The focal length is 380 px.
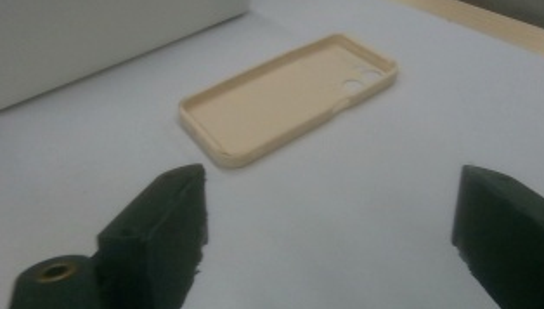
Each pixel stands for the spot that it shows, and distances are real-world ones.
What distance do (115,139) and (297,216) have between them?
147 mm

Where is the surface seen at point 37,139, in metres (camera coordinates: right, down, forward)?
(-0.169, -0.011, 0.283)

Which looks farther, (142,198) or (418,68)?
(418,68)

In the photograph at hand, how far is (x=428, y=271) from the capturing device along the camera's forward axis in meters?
0.190

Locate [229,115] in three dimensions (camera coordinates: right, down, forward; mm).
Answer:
(-31, -29, 286)

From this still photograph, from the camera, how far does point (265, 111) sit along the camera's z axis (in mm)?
286

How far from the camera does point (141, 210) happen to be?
0.077 meters

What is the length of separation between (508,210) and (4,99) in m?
0.346

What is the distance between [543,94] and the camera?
11.11 inches

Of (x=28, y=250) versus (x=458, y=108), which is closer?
(x=28, y=250)

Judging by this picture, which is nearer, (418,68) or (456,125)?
(456,125)

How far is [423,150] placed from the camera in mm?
249

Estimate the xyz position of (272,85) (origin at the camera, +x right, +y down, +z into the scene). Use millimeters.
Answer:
(1, -55, 308)

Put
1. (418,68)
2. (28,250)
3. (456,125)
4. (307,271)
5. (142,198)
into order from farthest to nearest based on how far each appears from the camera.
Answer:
1. (418,68)
2. (456,125)
3. (28,250)
4. (307,271)
5. (142,198)

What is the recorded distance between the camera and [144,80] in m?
0.326

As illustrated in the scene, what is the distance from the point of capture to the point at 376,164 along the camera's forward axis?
24.4 cm

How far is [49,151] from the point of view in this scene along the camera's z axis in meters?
0.273

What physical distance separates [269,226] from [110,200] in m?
0.102

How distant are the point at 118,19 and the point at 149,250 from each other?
0.981ft

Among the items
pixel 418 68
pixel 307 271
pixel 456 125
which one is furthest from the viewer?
pixel 418 68

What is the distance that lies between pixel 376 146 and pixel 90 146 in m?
0.200

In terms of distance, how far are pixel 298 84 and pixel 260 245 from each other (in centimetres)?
14.9

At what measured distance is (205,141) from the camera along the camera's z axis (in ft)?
0.855
